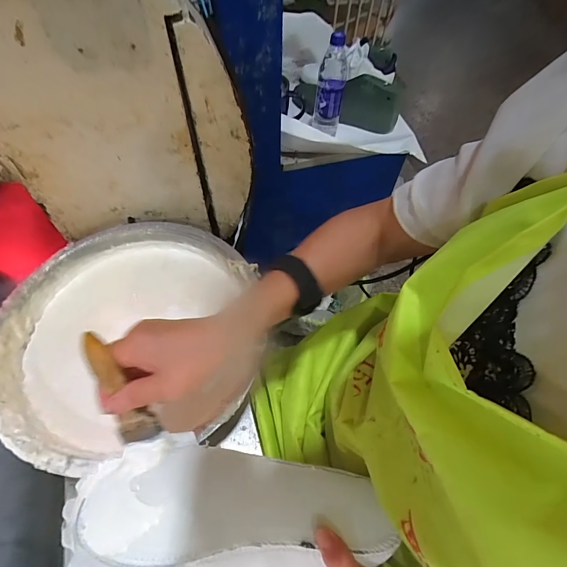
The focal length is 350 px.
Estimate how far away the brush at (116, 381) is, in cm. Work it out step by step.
Opposite edges: (89, 331), (139, 442)
True span parallel to the image plane ≈ 10.0 cm
Span in pixels = √((139 − 89)² + (442 − 331)²) = 122 px
Distance = focal length × true span ÷ span in pixels = 350 × 10.0 ÷ 122 = 28.7 cm
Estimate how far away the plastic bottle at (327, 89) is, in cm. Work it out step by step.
Opposite edges: (341, 29), (322, 132)
True span parallel to the image plane ≈ 23.8 cm
Span in pixels = √((341 − 322)² + (132 − 29)²) = 105 px
Distance = focal length × true span ÷ span in pixels = 350 × 23.8 ÷ 105 = 79.3 cm
